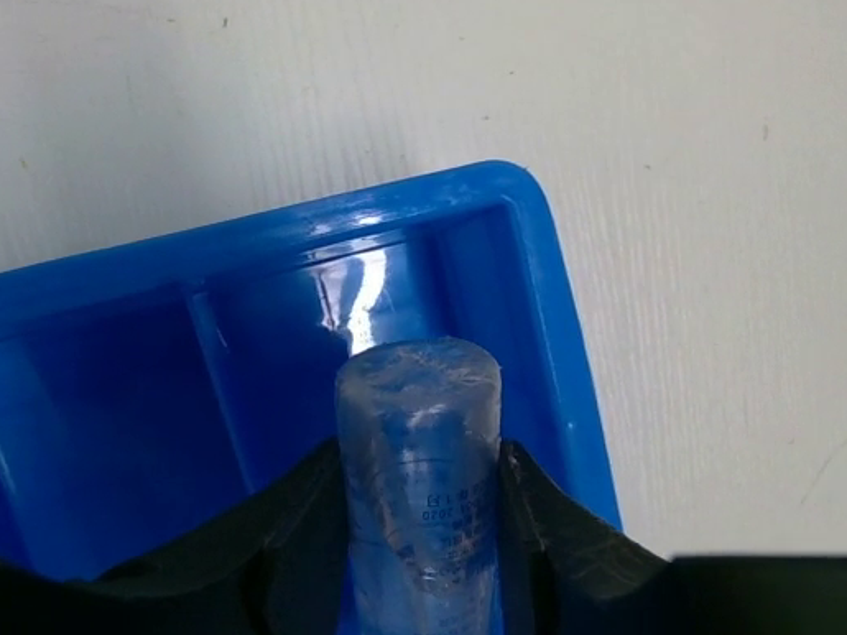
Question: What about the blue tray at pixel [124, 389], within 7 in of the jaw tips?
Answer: yes

